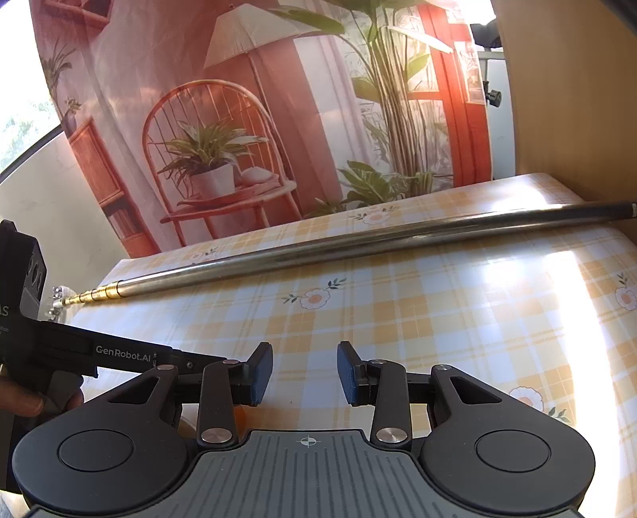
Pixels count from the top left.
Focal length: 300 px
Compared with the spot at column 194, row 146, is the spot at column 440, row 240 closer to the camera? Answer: yes
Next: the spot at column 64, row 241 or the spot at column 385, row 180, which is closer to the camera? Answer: spot at column 385, row 180
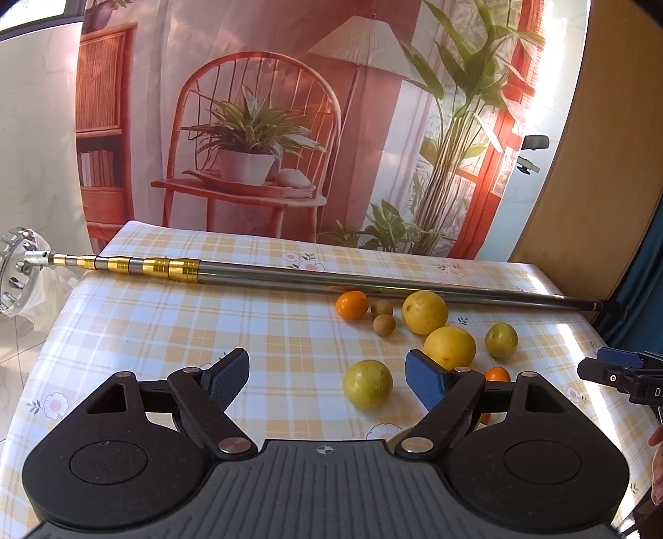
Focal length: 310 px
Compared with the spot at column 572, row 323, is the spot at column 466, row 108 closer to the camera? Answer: no
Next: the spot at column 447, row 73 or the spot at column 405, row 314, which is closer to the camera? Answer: spot at column 405, row 314
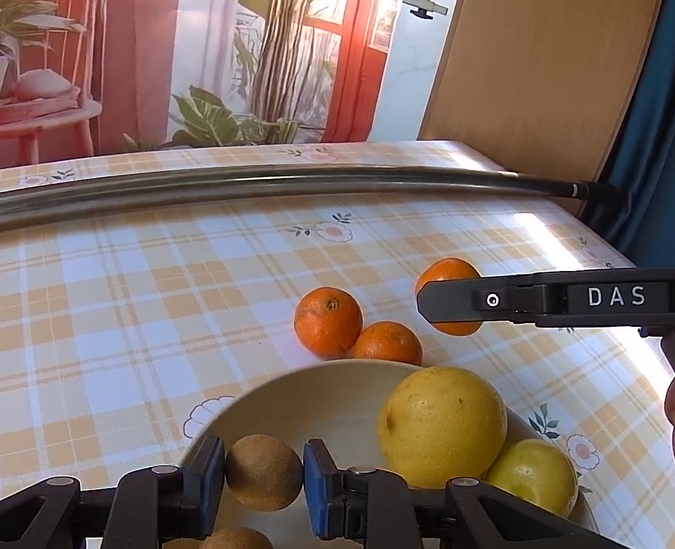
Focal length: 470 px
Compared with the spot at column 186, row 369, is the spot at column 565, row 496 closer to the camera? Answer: yes
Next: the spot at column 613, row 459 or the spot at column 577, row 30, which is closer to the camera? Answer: spot at column 613, row 459
